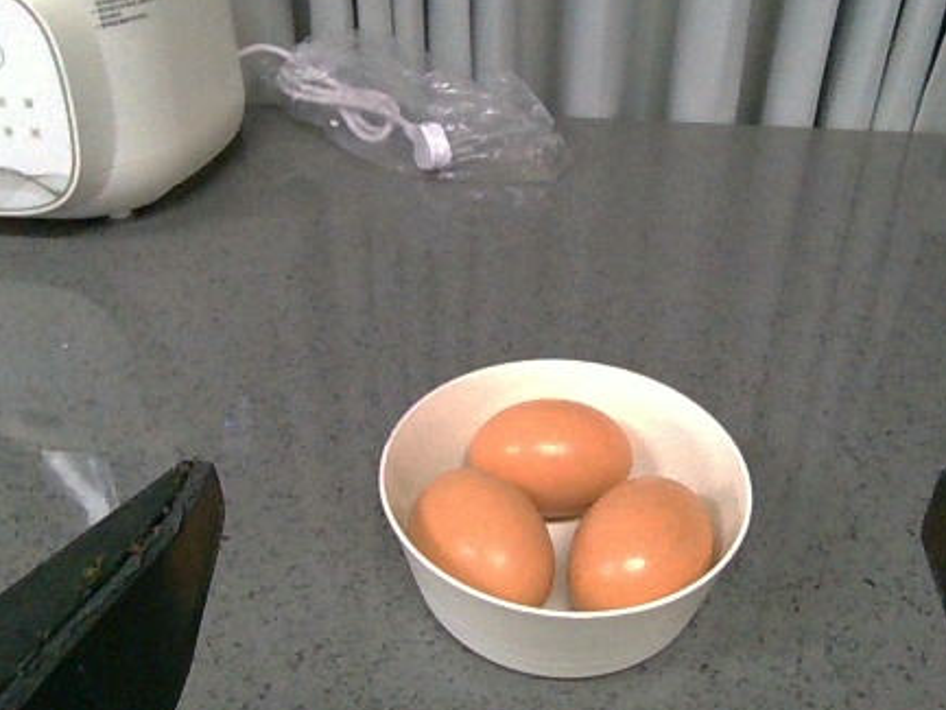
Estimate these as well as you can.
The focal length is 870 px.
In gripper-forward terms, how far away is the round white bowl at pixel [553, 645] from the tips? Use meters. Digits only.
0.089
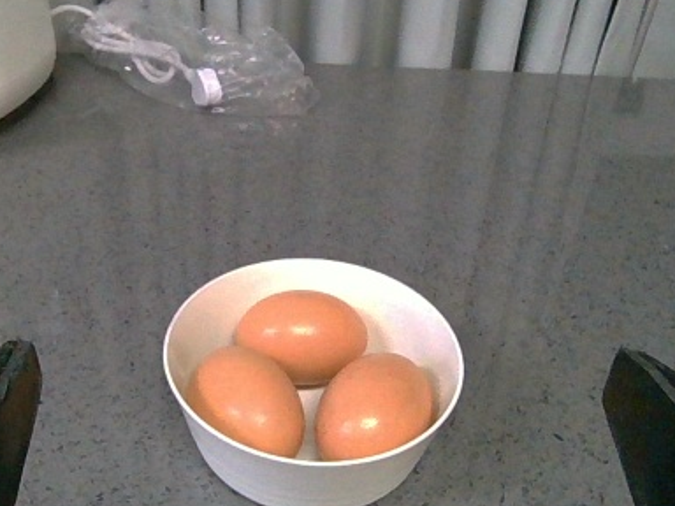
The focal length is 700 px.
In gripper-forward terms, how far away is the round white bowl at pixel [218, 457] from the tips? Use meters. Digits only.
0.101
